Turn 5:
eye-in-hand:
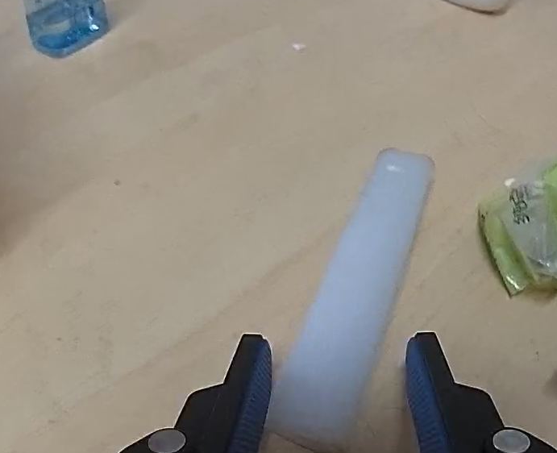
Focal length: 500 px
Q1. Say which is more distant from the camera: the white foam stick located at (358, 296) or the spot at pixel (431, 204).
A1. The spot at pixel (431, 204)

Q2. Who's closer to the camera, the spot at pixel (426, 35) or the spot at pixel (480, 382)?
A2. The spot at pixel (480, 382)

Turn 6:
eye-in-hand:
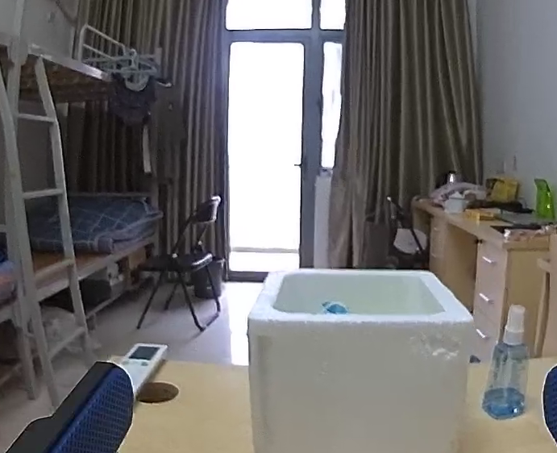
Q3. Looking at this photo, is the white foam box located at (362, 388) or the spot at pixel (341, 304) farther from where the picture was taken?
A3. The spot at pixel (341, 304)

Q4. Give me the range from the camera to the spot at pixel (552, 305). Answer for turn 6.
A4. 120.4 cm

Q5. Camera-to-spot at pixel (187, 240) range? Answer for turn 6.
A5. 332.2 cm

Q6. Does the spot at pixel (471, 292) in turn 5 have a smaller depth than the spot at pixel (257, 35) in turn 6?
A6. Yes

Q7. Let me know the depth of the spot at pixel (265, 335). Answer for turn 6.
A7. 35.9 cm

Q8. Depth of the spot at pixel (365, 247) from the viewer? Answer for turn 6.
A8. 351.4 cm

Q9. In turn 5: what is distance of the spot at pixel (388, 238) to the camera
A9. 15.5 cm

